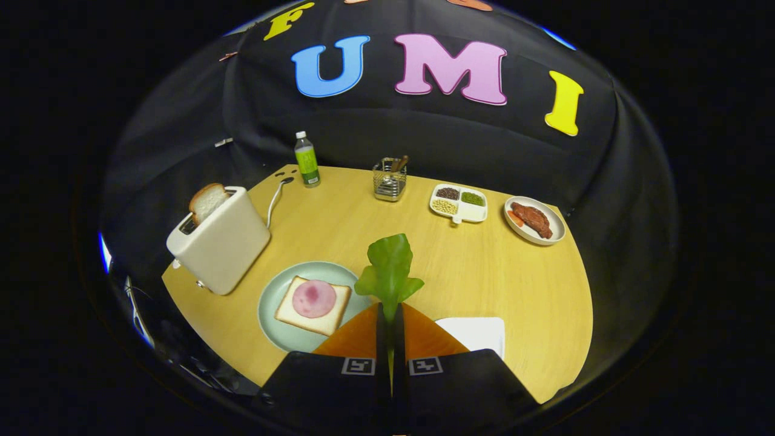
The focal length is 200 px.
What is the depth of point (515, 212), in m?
0.477
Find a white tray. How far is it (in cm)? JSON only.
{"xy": [478, 332], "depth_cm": 25.8}
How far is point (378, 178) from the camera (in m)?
0.534
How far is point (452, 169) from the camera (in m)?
0.671
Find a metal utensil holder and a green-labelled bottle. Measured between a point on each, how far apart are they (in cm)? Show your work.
Metal utensil holder: at (389, 179), depth ≈ 52.7 cm
Green-labelled bottle: at (307, 160), depth ≈ 56.2 cm
Difference across the image ≈ 28.1 cm
Depth difference = 56.2 − 52.7 = 3.5 cm
Distance = √(difference across the image² + depth difference²) = √(28.1² + 3.5²) = 28.3 cm
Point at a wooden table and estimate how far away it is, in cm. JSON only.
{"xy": [514, 284], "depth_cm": 33.0}
